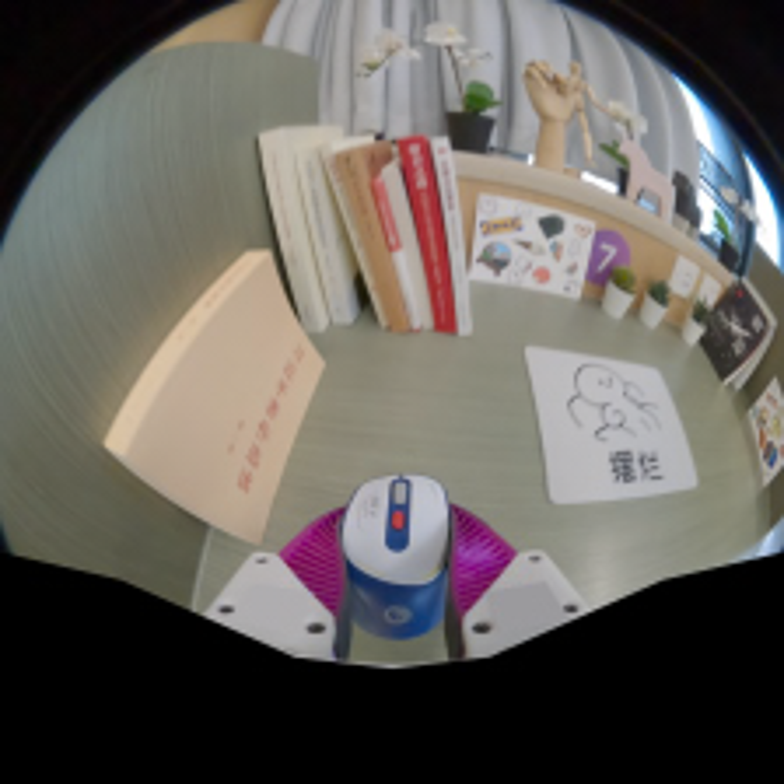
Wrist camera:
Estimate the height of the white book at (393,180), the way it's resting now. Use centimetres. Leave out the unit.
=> 19.5
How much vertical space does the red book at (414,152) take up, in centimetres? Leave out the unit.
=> 22.9
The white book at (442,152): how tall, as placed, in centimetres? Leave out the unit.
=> 22.2
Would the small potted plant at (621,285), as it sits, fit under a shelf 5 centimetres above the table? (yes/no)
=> No
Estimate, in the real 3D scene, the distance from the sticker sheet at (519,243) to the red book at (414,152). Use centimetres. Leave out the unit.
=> 27.4
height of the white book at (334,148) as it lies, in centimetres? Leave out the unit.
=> 23.3
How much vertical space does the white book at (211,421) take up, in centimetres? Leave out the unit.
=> 14.5
